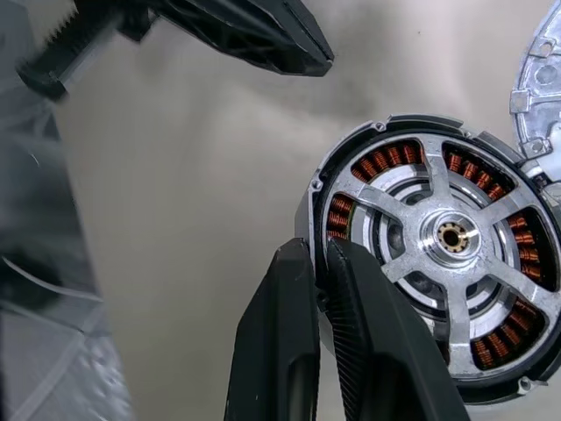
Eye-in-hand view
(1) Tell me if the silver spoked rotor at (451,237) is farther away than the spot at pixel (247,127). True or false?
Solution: false
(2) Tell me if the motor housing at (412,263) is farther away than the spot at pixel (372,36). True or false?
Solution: false
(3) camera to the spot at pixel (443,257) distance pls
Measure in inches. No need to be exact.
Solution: 4in
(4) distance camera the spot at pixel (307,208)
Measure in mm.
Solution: 98mm
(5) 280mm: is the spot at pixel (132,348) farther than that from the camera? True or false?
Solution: false
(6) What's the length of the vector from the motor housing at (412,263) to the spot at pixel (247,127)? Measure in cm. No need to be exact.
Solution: 10cm
